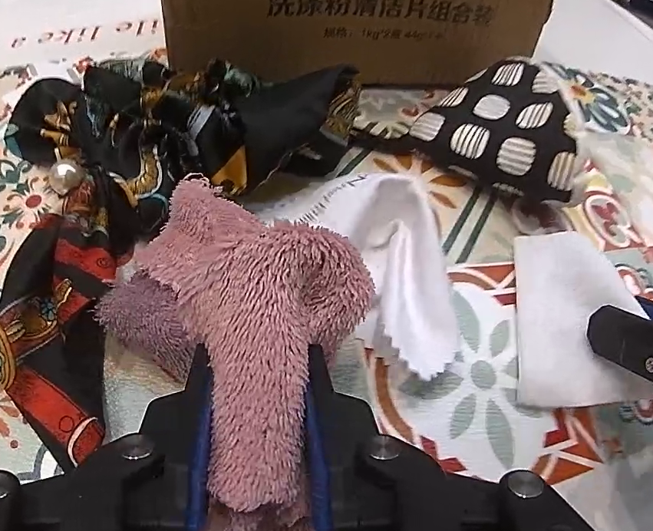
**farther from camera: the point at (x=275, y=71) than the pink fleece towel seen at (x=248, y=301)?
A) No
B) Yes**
B) Yes

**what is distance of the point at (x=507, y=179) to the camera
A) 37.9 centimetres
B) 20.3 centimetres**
B) 20.3 centimetres

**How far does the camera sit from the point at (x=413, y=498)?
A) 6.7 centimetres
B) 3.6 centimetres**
A) 6.7 centimetres

